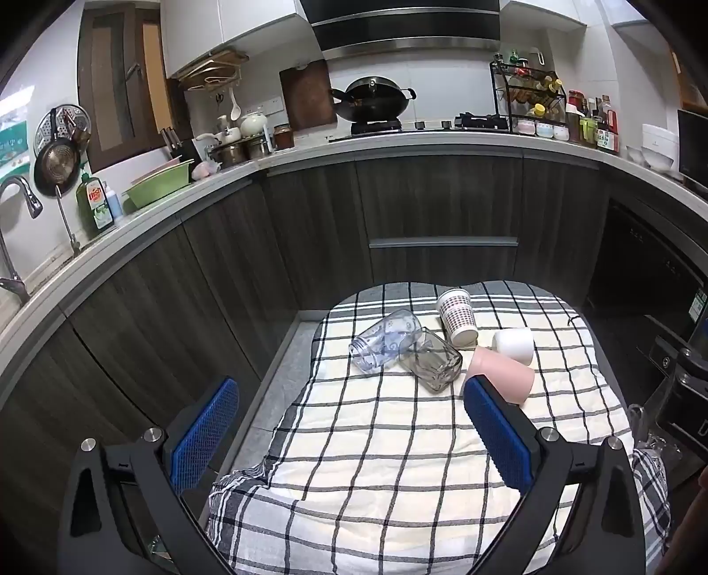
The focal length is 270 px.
Going straight from the pink cup near 505,374 to the white cup near 514,345 covers 67 millimeters.
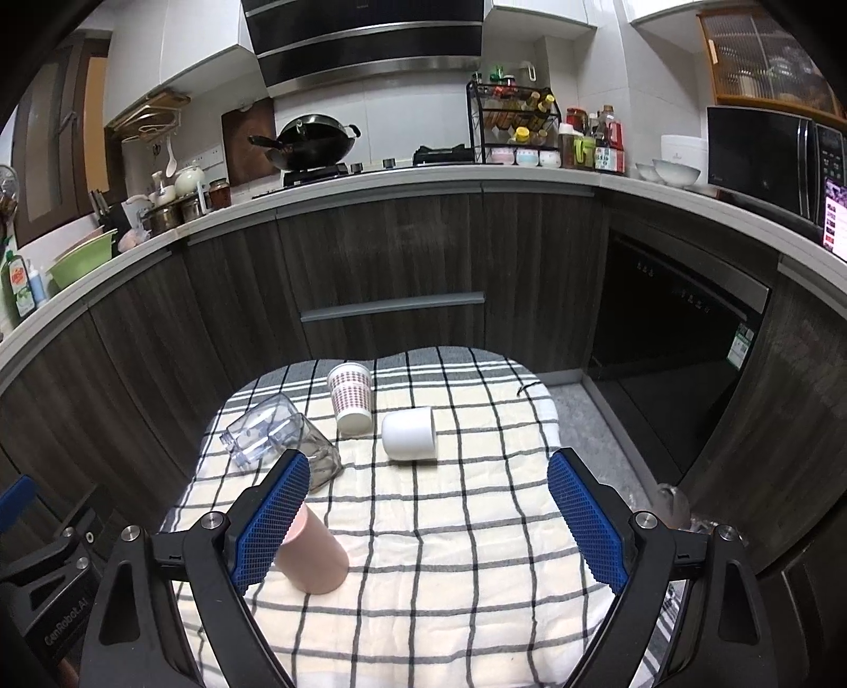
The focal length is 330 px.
Going straight from the white cup near 410,437 to the worktop near 424,177 covers 699 millimeters.
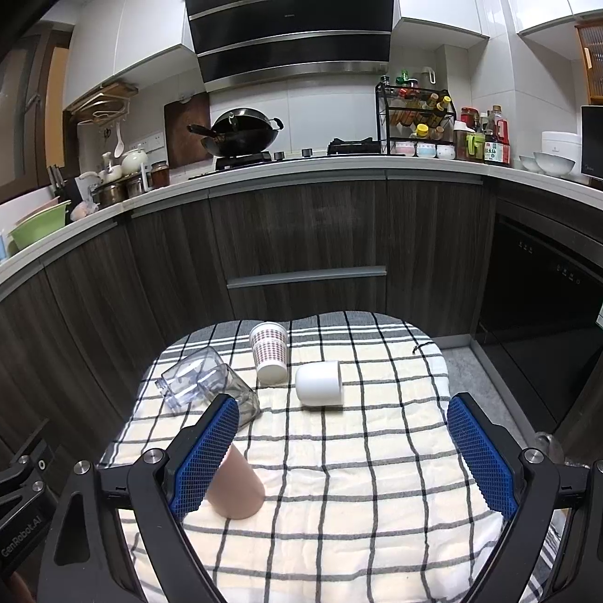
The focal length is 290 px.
Going straight from the patterned paper cup near 270,350 to the white cup near 319,383 covers 118 millimeters.
